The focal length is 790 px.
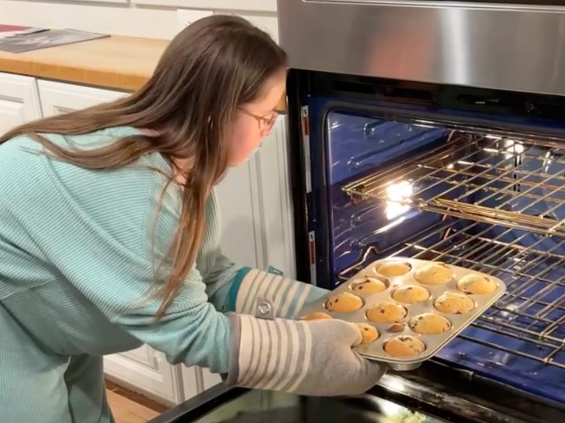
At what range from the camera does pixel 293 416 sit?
1201mm

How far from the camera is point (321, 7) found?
1.09 meters

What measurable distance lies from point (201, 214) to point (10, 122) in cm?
101

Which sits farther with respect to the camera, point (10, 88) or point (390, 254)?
point (10, 88)

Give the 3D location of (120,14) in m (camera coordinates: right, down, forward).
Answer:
(-0.43, -0.53, 2.10)

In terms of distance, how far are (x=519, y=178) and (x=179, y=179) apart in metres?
0.66

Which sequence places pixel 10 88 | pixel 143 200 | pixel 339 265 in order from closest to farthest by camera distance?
pixel 143 200 → pixel 339 265 → pixel 10 88

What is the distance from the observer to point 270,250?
1.41m

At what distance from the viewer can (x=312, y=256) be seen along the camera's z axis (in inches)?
51.1

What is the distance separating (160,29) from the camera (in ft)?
6.60

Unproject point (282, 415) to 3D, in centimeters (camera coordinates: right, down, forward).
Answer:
(0, 31, 120)

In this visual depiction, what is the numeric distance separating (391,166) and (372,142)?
56 millimetres

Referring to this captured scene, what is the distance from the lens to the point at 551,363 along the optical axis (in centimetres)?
109

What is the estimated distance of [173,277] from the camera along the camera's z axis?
93 centimetres

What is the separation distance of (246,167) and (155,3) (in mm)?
780

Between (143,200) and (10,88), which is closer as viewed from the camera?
(143,200)

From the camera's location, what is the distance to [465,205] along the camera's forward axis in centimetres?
125

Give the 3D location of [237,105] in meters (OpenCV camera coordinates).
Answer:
(-0.05, -0.13, 0.95)

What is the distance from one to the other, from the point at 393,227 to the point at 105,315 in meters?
0.61

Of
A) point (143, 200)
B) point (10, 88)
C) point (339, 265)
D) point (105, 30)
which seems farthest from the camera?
point (105, 30)

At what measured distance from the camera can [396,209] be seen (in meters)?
1.39

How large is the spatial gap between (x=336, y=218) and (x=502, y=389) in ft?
1.22
